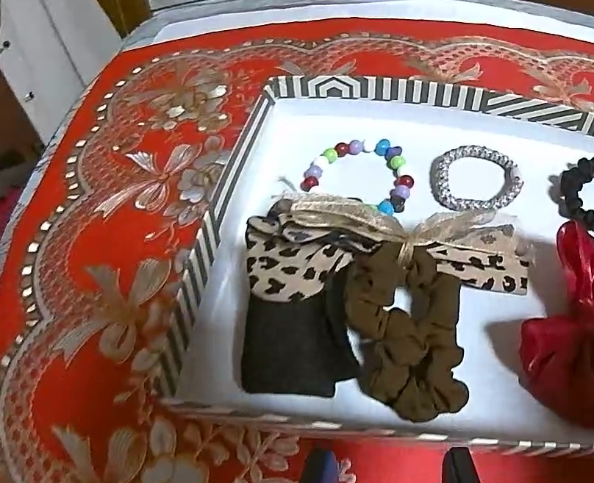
Between the point at column 412, row 304 and the point at column 444, row 122, which is further from where the shot was taken?

point at column 444, row 122

Is the point at column 388, row 155 nearer to the camera than the point at column 411, row 42, or the other way round?

point at column 388, row 155

Estimate how far from the lens the point at column 567, row 118 is. Use cm. Number only.

26.9

Guess how far the point at column 158, row 279 is from the lens. Use cm. Number only.

26.3

Less than 60 cm from the camera: is that where the point at column 182, row 256 is?

Yes.

How far apart, point to point, are the point at column 567, row 118 and the point at column 411, row 42, in cm? Number only.

18.1

